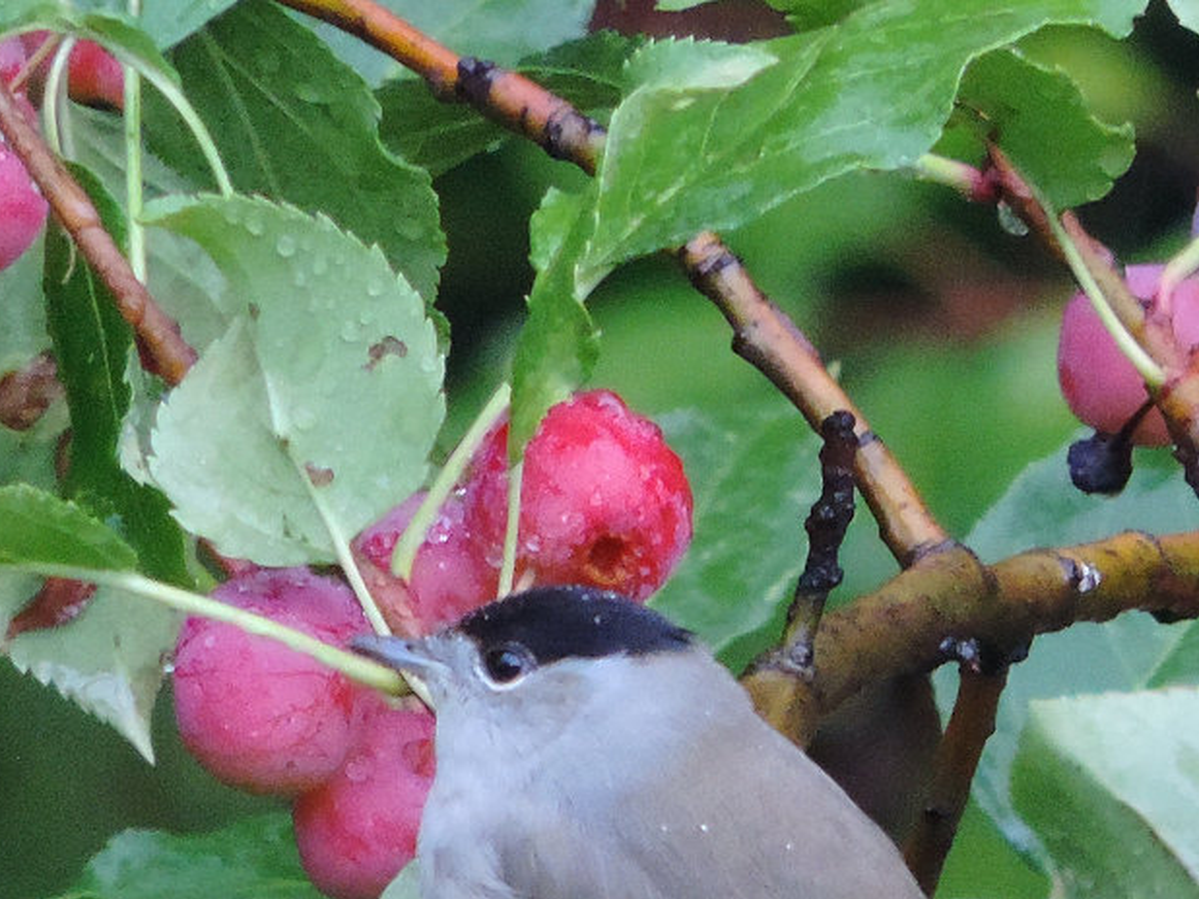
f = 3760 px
Length of the cluster of berries located at [454, 569] (longest side)? 56 mm
